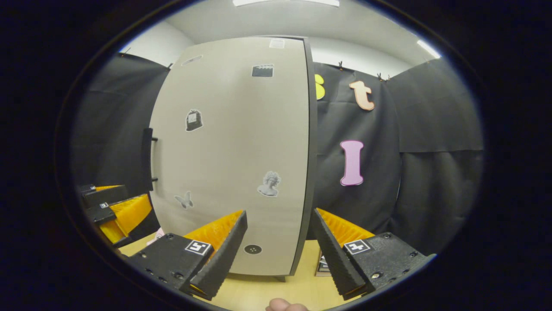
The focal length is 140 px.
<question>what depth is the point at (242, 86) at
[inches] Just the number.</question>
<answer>9</answer>
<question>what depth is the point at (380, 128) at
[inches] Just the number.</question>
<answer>27</answer>
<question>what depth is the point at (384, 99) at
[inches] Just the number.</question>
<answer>27</answer>
